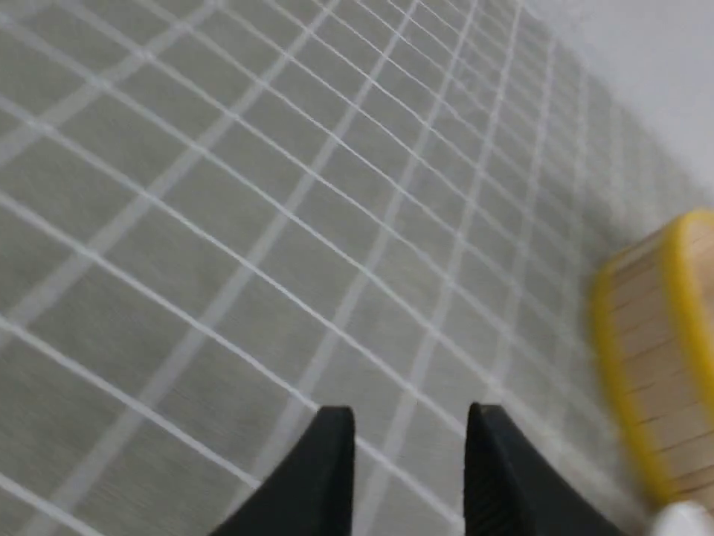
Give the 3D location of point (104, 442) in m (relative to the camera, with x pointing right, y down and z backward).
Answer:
(-0.075, 0.052, -0.203)

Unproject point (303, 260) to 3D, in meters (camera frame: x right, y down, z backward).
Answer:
(-0.024, -0.003, -0.301)

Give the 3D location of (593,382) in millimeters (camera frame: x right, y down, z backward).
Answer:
(149, 72, -417)

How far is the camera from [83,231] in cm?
24.0

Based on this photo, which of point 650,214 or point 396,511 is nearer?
point 396,511

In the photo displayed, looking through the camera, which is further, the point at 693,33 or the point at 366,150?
the point at 693,33

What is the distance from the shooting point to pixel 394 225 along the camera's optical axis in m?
0.36

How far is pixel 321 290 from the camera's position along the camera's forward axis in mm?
298

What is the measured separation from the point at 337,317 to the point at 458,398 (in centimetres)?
7.6

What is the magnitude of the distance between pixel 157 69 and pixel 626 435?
330 millimetres

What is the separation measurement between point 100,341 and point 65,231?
0.141 feet

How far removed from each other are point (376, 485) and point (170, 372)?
9.3 centimetres

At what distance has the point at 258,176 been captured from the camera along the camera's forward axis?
1.031 ft

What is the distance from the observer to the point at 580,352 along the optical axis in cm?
42.3

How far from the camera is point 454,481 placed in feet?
0.97

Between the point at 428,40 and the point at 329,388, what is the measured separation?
13.72 inches

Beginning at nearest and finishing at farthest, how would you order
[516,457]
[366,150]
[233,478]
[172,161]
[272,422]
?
[516,457] → [233,478] → [272,422] → [172,161] → [366,150]

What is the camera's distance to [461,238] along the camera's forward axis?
1.305ft

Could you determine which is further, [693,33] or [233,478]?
[693,33]

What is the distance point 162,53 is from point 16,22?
6.3cm

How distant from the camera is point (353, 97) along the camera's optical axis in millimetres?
408

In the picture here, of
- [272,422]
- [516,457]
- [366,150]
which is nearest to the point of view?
[516,457]

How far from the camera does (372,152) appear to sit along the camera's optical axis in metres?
0.39
